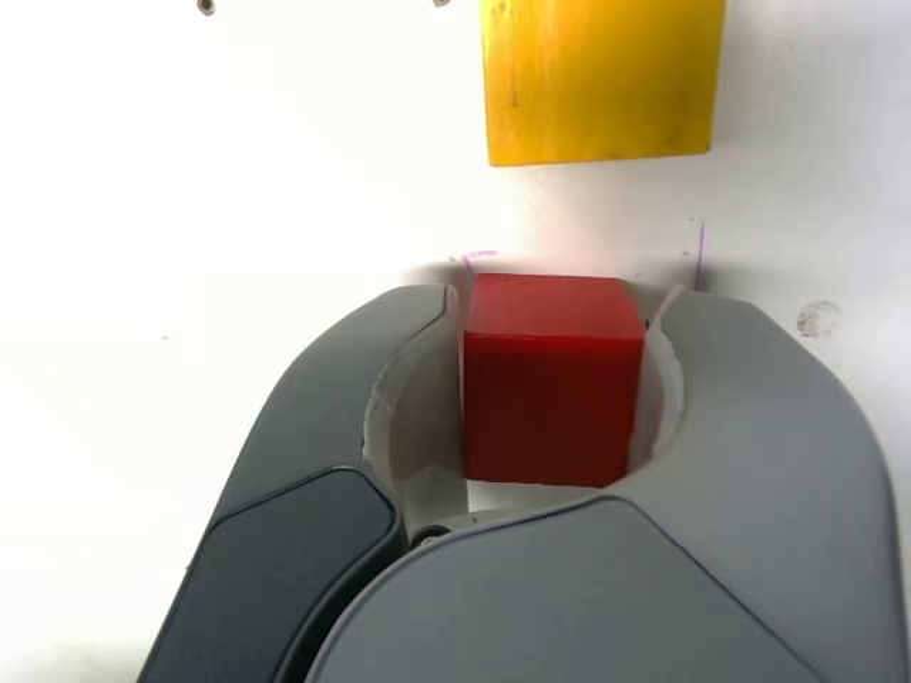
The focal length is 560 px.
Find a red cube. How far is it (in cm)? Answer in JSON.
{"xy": [551, 377], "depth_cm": 11.8}
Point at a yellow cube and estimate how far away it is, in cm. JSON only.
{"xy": [598, 78], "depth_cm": 9.6}
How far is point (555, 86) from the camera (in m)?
0.098
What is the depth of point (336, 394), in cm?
8.9
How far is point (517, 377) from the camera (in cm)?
11.9
